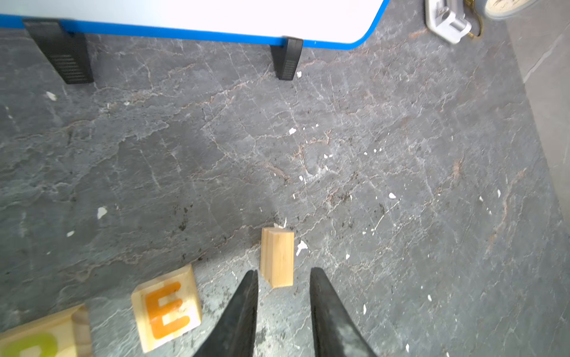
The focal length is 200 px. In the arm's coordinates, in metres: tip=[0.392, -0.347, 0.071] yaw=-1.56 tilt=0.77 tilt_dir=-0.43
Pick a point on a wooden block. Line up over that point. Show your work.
Wooden block: pixel (167, 308)
Spot straight below the gripper: (267, 269)
Offset right in the picture: about -0.053 m
Offset up in the picture: about -0.016 m
Picture right, in the arm's axes = (cos(yaw), sin(yaw)) = (cos(-1.56), sin(-1.56)) = (0.011, -1.000)
Picture up, in the arm's axes = (-sin(yaw), cos(yaw)) = (1.000, 0.011)
Move = offset right * picture right + offset up * picture up = -0.053 * (0.011, -1.000) + (-0.016) * (1.000, 0.011) = (-0.017, 0.053) m
New position = tip + move = (0.392, -0.347) + (-0.017, 0.053) = (0.375, -0.294) m
Distance to move = sqrt((-0.017)^2 + 0.053^2) = 0.056 m
Lined up before the move (within 0.02 m)? 0.056 >= 0.02, so no
